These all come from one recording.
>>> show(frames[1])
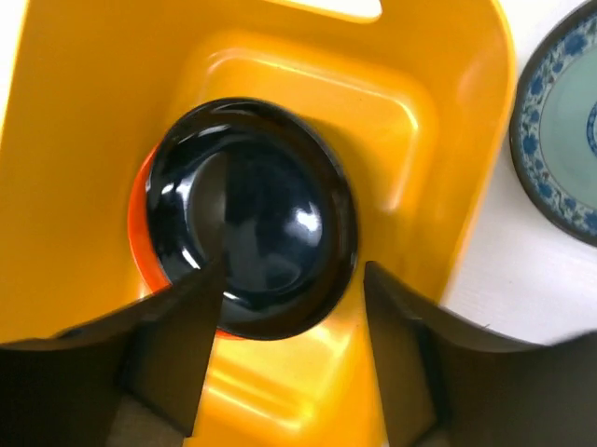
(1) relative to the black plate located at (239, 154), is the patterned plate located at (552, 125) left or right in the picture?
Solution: right
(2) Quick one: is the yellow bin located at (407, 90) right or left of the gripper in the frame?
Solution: right
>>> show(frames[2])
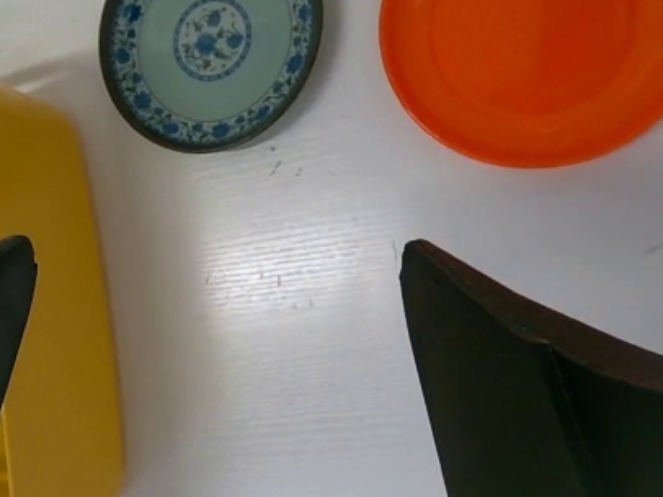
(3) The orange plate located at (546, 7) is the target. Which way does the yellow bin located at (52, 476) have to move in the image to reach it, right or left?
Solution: right
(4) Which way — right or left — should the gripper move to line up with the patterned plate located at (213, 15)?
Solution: left
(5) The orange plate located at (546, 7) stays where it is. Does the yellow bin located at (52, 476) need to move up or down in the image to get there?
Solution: up
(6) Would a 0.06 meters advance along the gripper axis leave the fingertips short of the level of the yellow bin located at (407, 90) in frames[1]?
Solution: yes
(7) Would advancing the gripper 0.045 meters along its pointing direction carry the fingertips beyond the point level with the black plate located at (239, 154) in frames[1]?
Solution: no
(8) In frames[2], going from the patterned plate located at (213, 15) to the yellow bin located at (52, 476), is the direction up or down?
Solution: down
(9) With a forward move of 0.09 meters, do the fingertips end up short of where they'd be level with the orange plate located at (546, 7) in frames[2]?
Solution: yes
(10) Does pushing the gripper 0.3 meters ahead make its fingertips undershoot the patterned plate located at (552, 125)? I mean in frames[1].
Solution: no
